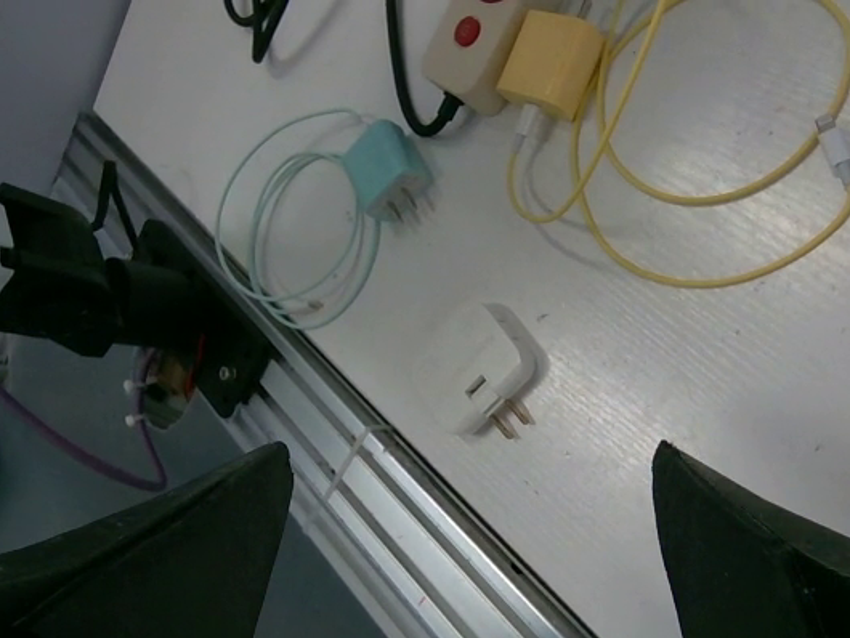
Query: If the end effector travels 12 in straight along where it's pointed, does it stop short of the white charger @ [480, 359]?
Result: No.
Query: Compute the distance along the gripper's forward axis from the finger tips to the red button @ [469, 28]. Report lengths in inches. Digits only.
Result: 11
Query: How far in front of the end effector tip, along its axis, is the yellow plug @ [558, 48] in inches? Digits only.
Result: 10
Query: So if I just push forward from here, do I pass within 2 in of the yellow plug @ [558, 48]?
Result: Yes.
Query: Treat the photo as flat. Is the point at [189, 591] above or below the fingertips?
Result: Below.
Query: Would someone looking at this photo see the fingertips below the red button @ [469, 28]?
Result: Yes.
